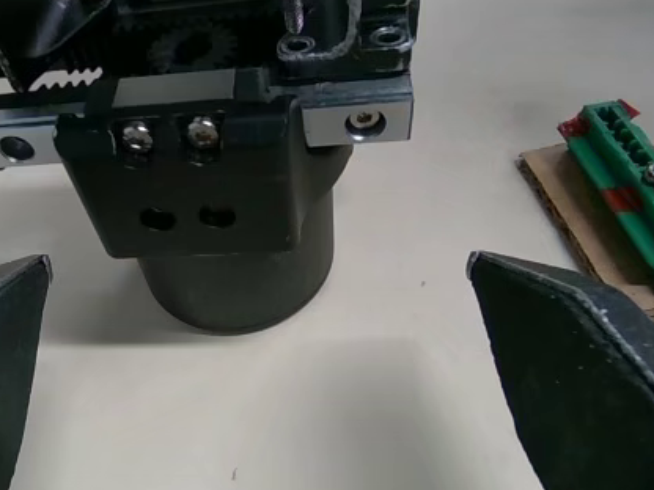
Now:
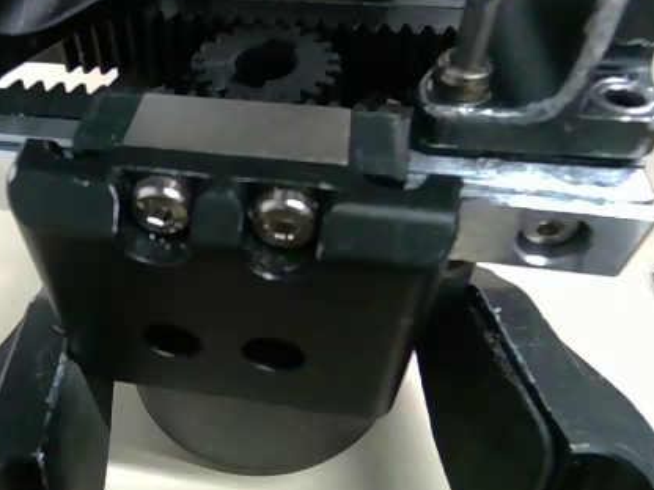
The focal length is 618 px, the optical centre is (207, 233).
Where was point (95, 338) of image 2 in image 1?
[113, 230]
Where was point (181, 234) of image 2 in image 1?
[150, 151]
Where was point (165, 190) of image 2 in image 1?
[138, 128]
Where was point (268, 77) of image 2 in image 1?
[194, 57]
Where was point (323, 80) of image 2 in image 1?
[228, 54]
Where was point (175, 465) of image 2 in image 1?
[185, 341]
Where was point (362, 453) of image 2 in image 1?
[315, 311]
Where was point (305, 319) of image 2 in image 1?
[232, 193]
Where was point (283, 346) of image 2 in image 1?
[226, 216]
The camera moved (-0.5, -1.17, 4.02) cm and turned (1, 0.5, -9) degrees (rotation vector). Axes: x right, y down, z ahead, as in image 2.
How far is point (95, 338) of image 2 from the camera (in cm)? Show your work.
In image 1: (113, 230)
Lens distortion: small
Without the rotation = (113, 230) rotated by (-1, -0.5, 9) degrees = (108, 226)
Parallax in y = 226 - 338 = -112 px
Pixels from centre = 226 - 233 = -7 px
Depth = (focal length · move down - pixels from centre · move ahead) / parallax = (618 · (-1.17) - (-7) · 4.02) / (-112) = (-723.06 - (-28.14)) / (-112) = -694.92 / (-112) = 6.2 cm
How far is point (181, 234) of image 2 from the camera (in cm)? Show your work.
In image 1: (150, 151)
Lens distortion: small
Without the rotation = (150, 151) rotated by (-1, -0.5, 9) degrees = (157, 154)
Parallax in y = 154 - 234 = -80 px
Pixels from centre = 154 - 233 = -79 px
Depth = (focal length · move down - pixels from centre · move ahead) / parallax = (618 · (-1.17) - (-79) · 4.02) / (-80) = (-723.06 - (-317.58)) / (-80) = -405.48 / (-80) = 5.1 cm
